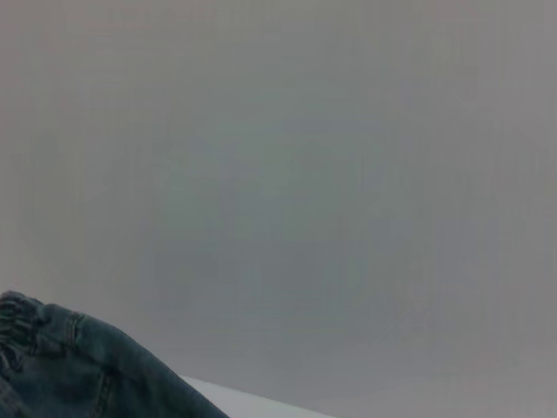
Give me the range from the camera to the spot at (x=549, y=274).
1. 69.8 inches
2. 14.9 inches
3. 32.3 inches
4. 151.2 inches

2. 14.9 inches

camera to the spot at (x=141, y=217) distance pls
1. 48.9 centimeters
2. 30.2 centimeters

1. 48.9 centimeters

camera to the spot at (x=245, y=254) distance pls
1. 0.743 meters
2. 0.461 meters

2. 0.461 meters

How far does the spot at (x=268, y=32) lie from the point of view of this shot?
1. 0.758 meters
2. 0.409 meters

2. 0.409 meters

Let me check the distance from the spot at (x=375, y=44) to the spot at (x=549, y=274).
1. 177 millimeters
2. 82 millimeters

1. 177 millimeters

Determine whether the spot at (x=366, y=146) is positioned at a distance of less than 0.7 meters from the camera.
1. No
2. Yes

2. Yes

